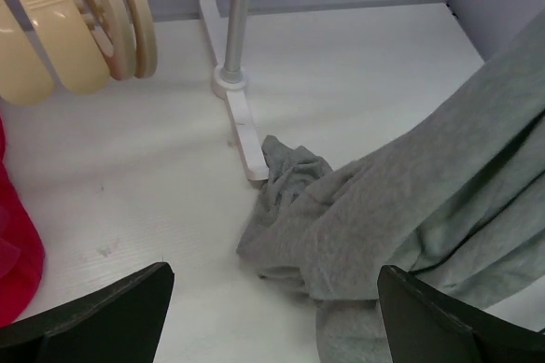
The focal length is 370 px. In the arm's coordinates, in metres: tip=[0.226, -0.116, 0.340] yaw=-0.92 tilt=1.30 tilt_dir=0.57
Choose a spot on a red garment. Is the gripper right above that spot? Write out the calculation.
Red garment: pixel (15, 282)
Going straight down, the gripper lands at: (211, 346)
Error right in the image ≈ -0.218 m
Error up in the image ≈ 0.058 m
Image right, in the arm's axes = (cos(yaw), sin(yaw)) = (cos(-0.92), sin(-0.92)) = (0.606, -0.796)
Image up, in the arm's axes = (-sin(yaw), cos(yaw)) = (0.796, 0.606)
Move = error right · image right + error up · image up = -0.218 · (0.606, -0.796) + 0.058 · (0.796, 0.606) = (-0.086, 0.209) m
Target = tip + move = (0.226, -0.116) + (-0.086, 0.209) = (0.140, 0.093) m
Distance to move = √((-0.086)² + 0.209²) = 0.226 m
Lined up (within 0.02 m)? 0.226 ≥ 0.02, so no
